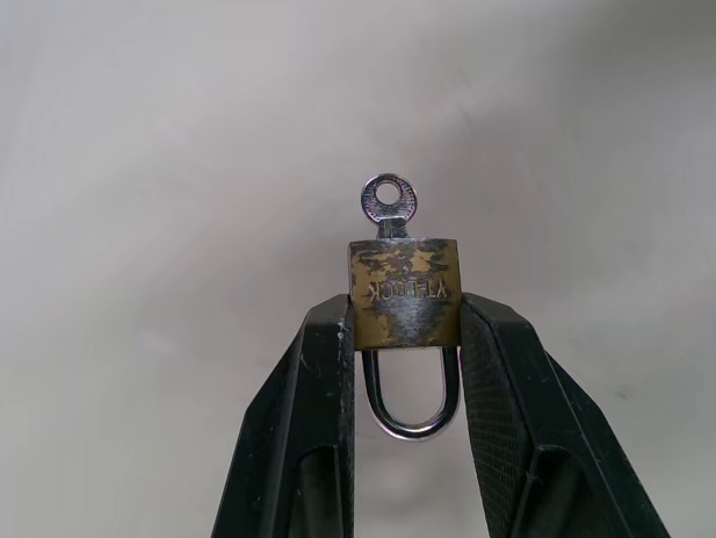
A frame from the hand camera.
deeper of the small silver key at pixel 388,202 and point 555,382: small silver key at pixel 388,202
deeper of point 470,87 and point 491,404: point 470,87
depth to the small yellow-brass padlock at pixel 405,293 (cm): 9
